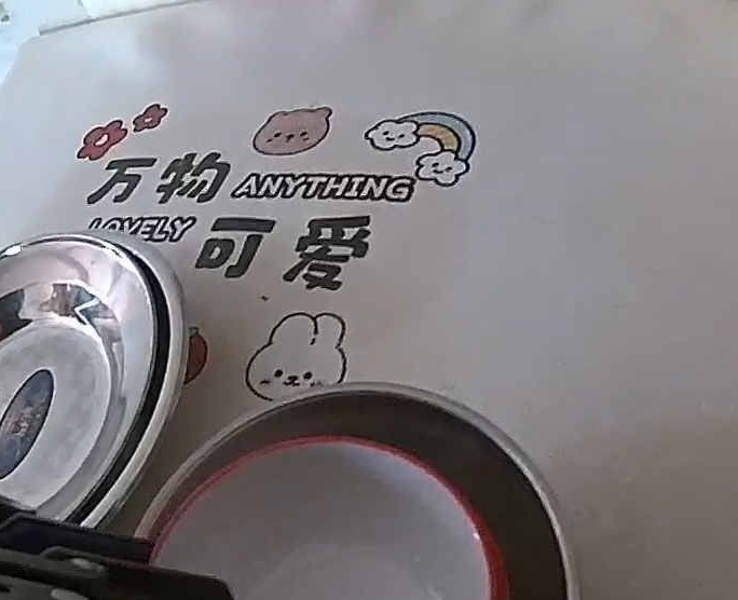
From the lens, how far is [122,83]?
46.9 cm

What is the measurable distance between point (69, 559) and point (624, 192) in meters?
0.242

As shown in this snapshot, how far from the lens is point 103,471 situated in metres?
0.263

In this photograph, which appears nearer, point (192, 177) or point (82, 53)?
point (192, 177)

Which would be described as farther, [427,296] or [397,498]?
[427,296]

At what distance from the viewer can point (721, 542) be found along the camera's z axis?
213mm

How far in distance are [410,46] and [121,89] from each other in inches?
7.15

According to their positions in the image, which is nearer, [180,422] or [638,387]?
[638,387]

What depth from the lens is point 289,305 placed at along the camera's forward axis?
319 mm

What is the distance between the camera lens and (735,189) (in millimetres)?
289

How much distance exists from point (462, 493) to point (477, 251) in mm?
146

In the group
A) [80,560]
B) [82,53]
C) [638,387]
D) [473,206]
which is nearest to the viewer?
[80,560]

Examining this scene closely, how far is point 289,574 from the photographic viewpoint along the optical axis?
0.582 ft

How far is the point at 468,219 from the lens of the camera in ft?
1.041

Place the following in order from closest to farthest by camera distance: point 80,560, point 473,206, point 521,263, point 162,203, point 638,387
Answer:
point 80,560
point 638,387
point 521,263
point 473,206
point 162,203

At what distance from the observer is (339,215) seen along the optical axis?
34.0 centimetres

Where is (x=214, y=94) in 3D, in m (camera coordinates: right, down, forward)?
(-0.085, -0.115, 0.427)

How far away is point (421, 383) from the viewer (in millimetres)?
279

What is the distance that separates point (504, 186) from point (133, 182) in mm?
194

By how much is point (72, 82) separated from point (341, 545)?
1.381 feet

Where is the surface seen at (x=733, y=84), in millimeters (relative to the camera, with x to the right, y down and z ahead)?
(157, -102, 323)

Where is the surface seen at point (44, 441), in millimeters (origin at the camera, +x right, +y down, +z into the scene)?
(-134, 53, 308)

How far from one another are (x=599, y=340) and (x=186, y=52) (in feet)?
1.052
